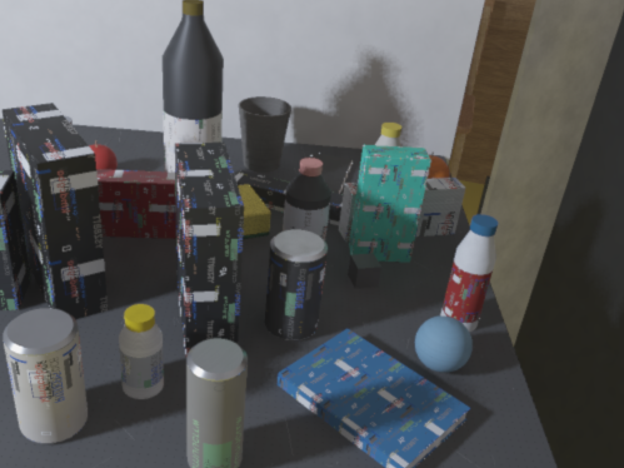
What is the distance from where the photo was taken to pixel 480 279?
0.830m

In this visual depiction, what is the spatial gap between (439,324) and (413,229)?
0.219 meters

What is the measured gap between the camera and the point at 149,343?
68.8cm

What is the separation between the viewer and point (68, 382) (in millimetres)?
628

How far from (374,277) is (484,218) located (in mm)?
179

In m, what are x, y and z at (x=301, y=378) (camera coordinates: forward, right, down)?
(0.746, -0.011, 0.158)

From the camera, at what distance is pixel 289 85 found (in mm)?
1264

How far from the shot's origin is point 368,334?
0.849 m

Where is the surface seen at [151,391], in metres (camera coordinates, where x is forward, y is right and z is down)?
(0.719, -0.170, 0.167)

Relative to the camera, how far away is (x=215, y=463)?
2.058ft

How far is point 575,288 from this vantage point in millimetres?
1302

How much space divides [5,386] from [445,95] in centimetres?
90.1

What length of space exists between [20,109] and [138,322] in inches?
12.83

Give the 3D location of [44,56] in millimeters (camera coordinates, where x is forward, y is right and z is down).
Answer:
(1239, -491, -325)

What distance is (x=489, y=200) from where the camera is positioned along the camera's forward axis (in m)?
1.598

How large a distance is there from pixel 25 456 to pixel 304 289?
33.6cm

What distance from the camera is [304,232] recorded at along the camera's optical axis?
0.808 metres
